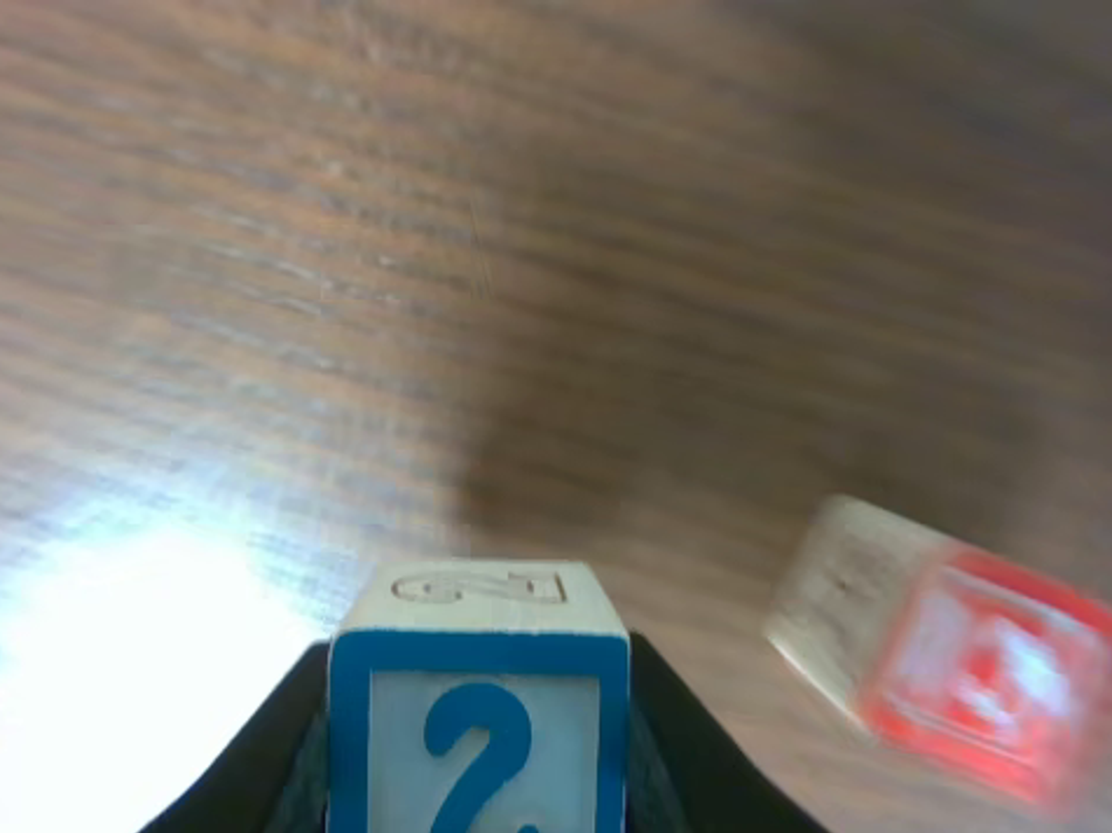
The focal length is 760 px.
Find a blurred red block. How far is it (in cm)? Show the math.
Pixel: (963, 663)
Edges: (908, 750), (993, 555)
Apparent span = √((993 − 908)² + (750 − 555)²) = 213 px
Real span ≈ 3.0 cm
Depth = focal length × real span ÷ apparent span = 760 × 3.0 ÷ 213 = 10.7 cm
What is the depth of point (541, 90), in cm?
12.6
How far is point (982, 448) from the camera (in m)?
0.134
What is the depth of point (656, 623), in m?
0.136
